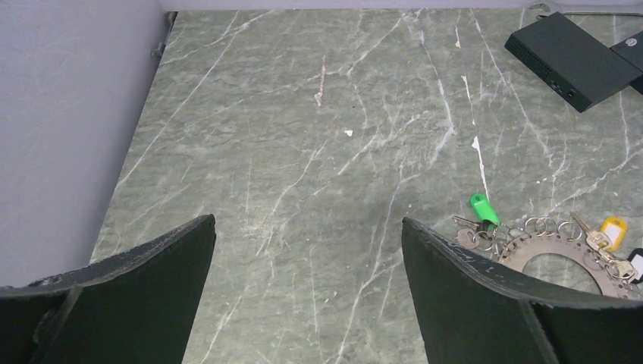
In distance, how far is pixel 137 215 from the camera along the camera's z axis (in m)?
0.433

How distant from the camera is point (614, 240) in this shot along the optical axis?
38.6cm

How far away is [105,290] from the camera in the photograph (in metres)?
0.074

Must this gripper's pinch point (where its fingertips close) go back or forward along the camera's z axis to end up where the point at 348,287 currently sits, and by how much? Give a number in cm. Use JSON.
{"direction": "forward", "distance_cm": 23.2}

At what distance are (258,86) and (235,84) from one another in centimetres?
3.9

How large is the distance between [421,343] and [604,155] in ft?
1.178

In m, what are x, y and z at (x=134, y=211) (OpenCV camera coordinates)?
(-0.249, 0.037, 0.435)

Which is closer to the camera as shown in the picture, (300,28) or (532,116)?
(532,116)

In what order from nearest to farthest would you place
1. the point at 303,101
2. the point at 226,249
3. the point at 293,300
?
the point at 293,300 → the point at 226,249 → the point at 303,101

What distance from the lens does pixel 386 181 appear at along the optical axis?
1.433 ft

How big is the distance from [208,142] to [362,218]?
9.71 inches

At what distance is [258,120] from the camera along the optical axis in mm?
490

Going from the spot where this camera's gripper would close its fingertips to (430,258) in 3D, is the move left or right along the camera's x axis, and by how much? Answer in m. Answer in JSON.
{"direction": "right", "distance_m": 0.043}

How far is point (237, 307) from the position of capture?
1.236 feet

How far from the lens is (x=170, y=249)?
105mm

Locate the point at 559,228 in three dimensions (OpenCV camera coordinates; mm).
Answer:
(293, 55, 398)

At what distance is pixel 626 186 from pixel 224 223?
52.1 cm

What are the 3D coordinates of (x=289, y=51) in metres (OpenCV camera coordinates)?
(-0.053, -0.222, 0.548)

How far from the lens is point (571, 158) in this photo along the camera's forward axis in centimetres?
43.9

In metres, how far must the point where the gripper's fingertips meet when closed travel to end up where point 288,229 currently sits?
0.271

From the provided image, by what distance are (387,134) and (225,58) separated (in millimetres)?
302

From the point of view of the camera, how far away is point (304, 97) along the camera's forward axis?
0.505 m

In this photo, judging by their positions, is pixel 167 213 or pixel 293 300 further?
pixel 167 213

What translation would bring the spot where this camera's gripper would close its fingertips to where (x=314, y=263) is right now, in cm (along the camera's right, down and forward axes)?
(-0.2, 7.8, 24.5)

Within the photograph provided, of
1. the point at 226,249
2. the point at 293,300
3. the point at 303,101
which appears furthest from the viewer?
the point at 303,101

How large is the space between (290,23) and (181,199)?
36.0cm
